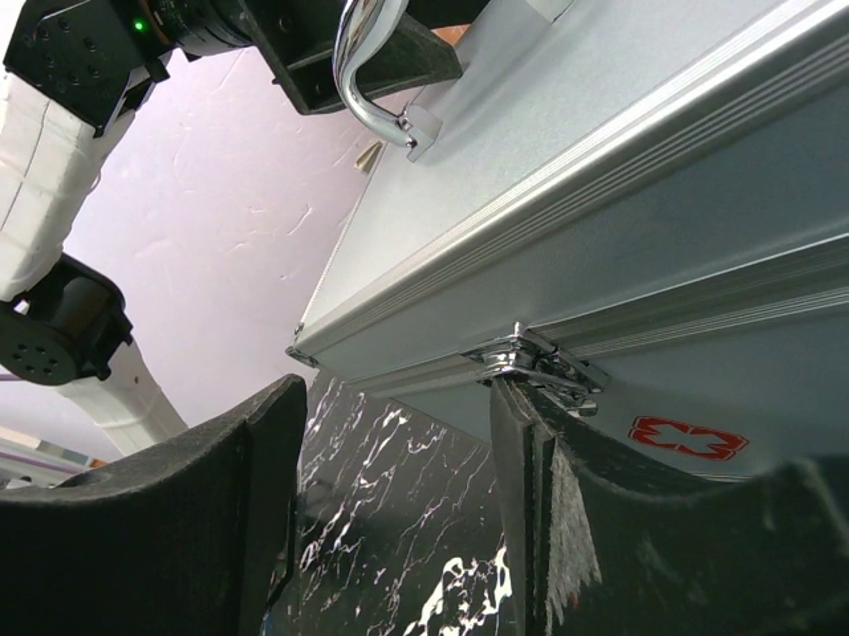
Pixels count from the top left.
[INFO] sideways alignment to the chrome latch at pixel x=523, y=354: 1.3 in right
